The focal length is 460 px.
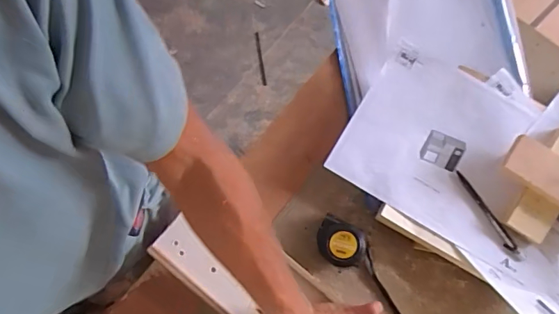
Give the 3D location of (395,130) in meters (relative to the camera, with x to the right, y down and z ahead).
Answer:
(0.157, -0.035, 0.624)

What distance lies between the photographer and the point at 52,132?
0.30 metres

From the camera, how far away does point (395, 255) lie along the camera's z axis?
632mm

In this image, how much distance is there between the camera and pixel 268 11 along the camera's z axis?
1.63 metres

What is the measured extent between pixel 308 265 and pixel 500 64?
37.6 cm

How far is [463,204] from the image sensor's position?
61.0cm

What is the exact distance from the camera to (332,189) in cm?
64.6

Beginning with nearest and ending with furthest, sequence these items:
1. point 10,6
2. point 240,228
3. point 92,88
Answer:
point 10,6
point 92,88
point 240,228

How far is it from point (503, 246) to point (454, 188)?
0.316 feet

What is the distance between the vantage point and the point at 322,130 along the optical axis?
665 millimetres

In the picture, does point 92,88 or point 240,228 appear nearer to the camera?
point 92,88

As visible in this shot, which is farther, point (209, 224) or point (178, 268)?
point (178, 268)

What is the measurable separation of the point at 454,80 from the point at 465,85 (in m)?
0.02

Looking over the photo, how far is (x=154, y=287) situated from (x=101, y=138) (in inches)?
13.44

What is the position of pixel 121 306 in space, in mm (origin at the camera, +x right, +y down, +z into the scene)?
(-209, 198, 611)

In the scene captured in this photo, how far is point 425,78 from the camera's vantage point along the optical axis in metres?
0.63

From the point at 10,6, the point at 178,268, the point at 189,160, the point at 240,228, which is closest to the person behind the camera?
the point at 10,6

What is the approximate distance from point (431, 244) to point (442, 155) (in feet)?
0.39

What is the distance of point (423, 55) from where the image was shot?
633mm

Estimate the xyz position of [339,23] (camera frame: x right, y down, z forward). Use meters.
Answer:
(0.089, -0.198, 0.685)

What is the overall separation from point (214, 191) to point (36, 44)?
0.21 m

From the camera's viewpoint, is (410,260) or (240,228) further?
(410,260)

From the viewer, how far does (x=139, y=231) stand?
1.935 ft
